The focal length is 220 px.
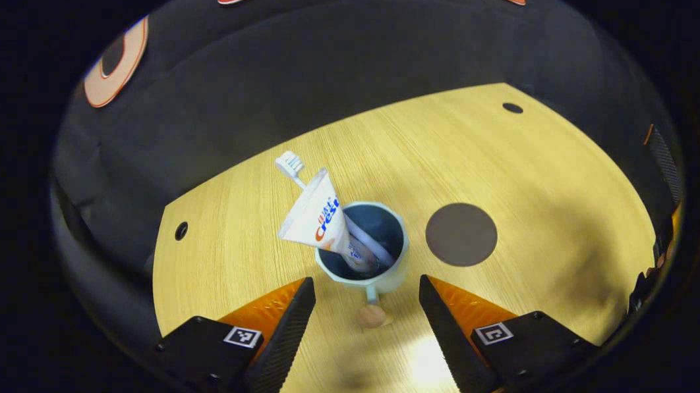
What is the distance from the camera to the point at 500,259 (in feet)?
0.655

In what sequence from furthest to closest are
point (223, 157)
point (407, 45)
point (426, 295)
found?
point (223, 157)
point (407, 45)
point (426, 295)

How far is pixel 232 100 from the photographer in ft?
1.077

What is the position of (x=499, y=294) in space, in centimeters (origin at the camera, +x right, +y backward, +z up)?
(17.2, -17.5, -13.1)

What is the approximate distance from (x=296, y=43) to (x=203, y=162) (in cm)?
38.1

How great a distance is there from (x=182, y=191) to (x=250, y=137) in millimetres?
307

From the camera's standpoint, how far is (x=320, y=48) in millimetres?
288

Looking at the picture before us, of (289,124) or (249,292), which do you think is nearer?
(249,292)

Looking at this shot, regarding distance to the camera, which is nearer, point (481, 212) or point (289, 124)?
point (481, 212)

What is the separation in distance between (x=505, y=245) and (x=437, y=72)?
0.439 m

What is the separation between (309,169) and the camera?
0.387 meters

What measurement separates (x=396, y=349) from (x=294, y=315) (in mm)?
163

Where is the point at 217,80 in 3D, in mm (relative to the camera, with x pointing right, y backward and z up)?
(-250, -276, 242)

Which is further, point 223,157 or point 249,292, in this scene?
point 223,157

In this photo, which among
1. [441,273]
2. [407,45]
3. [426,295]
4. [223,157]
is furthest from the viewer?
[223,157]

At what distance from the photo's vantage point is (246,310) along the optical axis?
93 millimetres

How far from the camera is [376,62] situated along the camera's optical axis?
1.118ft

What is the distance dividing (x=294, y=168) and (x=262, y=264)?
204 mm

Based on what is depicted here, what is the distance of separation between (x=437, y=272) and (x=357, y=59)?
425 mm

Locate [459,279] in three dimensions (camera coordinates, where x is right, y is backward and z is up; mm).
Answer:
(124, -202, -109)

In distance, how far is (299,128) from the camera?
1.455 feet

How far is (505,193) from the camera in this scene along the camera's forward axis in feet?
0.817

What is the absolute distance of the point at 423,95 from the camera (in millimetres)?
442
